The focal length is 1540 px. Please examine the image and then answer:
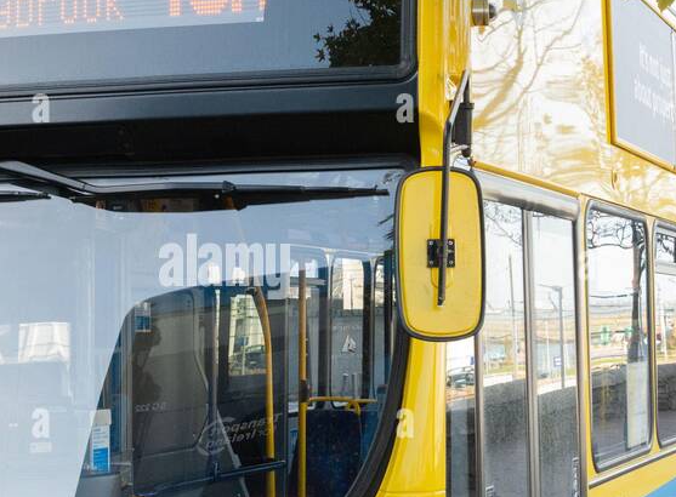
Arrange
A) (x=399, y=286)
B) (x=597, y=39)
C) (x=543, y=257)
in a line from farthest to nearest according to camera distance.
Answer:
(x=597, y=39)
(x=543, y=257)
(x=399, y=286)

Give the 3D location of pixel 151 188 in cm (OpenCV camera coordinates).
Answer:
(-52, -17, 429)

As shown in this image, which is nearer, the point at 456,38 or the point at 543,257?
the point at 456,38

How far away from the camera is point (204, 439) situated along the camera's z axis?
415cm

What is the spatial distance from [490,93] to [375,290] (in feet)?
2.88

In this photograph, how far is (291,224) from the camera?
13.9ft

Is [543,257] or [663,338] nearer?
[543,257]

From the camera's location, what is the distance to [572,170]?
5.78 meters

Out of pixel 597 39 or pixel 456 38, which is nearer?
pixel 456 38

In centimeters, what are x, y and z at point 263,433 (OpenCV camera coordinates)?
(-20, 50, 413)

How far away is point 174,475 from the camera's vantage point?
4.12m

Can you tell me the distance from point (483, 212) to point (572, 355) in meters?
1.52

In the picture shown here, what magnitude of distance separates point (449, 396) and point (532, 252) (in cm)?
117

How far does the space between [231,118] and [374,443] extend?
0.96 m

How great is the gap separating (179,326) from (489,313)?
1041 millimetres

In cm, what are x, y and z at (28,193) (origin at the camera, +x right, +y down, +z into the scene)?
(-88, -16, 433)

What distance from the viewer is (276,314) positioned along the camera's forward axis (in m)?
4.20

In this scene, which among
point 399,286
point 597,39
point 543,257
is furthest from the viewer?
point 597,39

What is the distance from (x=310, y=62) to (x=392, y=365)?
33.6 inches

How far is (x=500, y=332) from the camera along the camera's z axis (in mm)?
4852

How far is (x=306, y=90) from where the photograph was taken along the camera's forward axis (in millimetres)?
4156

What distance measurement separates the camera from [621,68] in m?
6.72

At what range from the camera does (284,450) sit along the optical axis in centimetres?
411
